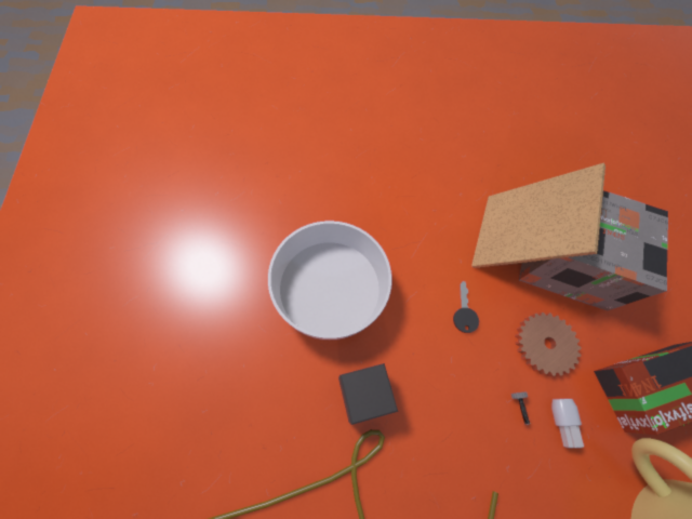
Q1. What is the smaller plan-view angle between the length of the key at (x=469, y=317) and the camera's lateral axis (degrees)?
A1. about 77 deg

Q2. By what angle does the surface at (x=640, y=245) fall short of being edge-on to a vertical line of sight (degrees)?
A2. about 90 deg

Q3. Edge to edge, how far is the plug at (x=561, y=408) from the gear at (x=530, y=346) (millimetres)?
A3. about 18 millimeters

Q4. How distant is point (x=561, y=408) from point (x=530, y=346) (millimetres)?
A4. about 50 millimeters

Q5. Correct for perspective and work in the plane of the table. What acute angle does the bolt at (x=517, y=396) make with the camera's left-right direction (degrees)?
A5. about 83 deg

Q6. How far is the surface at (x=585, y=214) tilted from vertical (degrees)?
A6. about 34 deg

